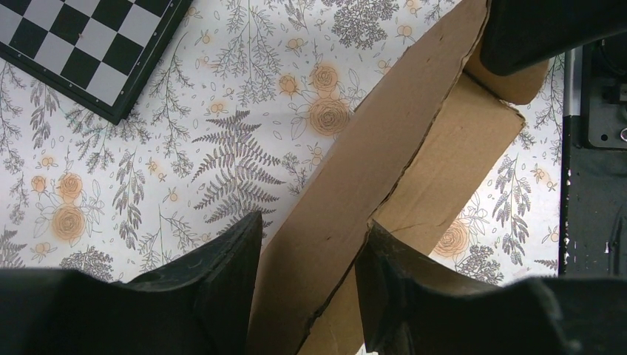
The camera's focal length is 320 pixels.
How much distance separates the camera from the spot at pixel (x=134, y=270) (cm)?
34.4 cm
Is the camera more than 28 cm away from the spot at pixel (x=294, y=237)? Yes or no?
no
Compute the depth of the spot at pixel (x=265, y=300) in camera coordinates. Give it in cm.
11.8 cm
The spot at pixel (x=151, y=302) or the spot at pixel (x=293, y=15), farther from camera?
the spot at pixel (x=293, y=15)
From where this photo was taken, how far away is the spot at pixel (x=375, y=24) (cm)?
33.4 cm
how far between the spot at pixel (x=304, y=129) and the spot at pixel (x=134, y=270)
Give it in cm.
24.0 cm
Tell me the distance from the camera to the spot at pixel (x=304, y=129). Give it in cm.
33.5 cm
